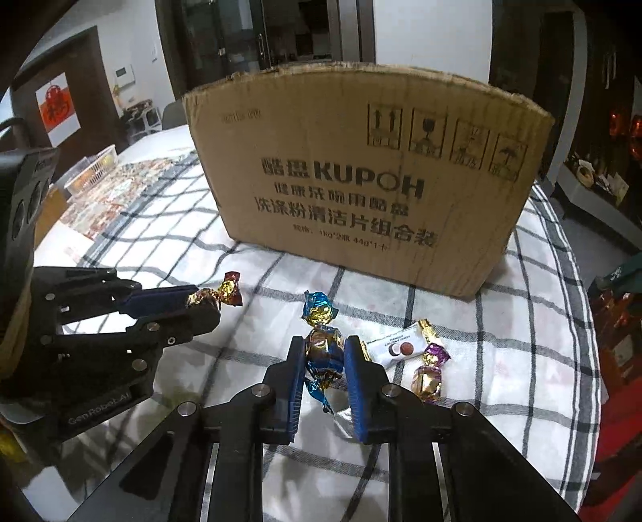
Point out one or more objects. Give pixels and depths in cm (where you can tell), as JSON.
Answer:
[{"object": "clear jelly cup", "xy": [341, 418]}, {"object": "plastic basket", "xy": [92, 169]}, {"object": "blue-and-gold wrapped candy", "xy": [321, 349], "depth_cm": 11.4}, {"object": "white coconut candy packet", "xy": [395, 348], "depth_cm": 15.1}, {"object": "purple-and-gold candy", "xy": [429, 374], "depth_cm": 13.1}]

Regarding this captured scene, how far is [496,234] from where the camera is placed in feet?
0.388

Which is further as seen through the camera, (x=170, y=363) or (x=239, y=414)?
(x=170, y=363)

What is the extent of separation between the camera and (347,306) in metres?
0.186

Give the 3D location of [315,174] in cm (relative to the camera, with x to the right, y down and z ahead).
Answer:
(-0.5, -6.1, 14.0)

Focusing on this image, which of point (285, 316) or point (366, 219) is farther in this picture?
point (285, 316)

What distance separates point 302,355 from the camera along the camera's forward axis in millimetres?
102

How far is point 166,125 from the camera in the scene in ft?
2.485

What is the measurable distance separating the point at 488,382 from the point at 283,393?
5.69 inches

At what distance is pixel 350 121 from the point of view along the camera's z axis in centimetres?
10.6

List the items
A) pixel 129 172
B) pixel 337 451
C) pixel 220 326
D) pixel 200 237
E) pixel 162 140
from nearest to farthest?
pixel 337 451, pixel 220 326, pixel 200 237, pixel 129 172, pixel 162 140

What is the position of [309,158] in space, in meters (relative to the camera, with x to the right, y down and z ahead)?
(-0.009, -0.069, 0.132)

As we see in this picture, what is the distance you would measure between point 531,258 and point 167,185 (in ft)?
1.811

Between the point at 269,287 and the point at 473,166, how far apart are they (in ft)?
0.560

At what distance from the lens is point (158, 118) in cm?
148.1

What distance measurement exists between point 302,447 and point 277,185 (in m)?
0.171

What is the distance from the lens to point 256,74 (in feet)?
0.327

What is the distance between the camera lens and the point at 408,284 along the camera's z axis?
193 mm
